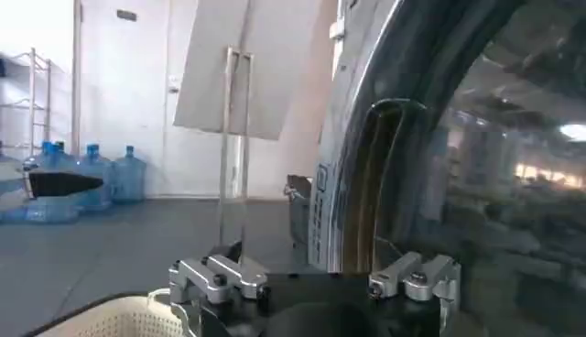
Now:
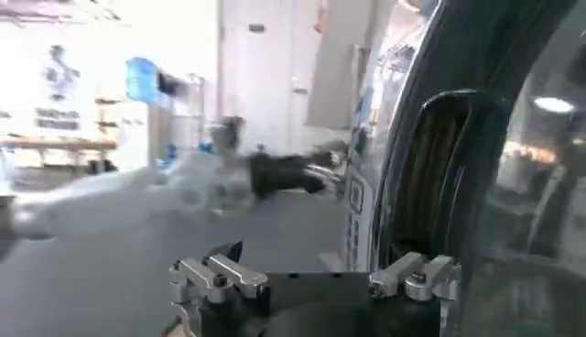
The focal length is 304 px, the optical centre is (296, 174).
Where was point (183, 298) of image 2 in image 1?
on the gripper
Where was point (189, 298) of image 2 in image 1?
on the gripper
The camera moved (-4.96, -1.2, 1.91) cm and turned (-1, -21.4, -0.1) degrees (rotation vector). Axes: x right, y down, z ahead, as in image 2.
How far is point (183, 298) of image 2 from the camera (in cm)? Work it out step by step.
Same point in image 1: it moves with the camera, so can't triangulate
Estimated depth: about 14.5 cm
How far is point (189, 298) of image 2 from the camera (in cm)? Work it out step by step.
Same point in image 1: it moves with the camera, so can't triangulate
Estimated depth: about 14.4 cm
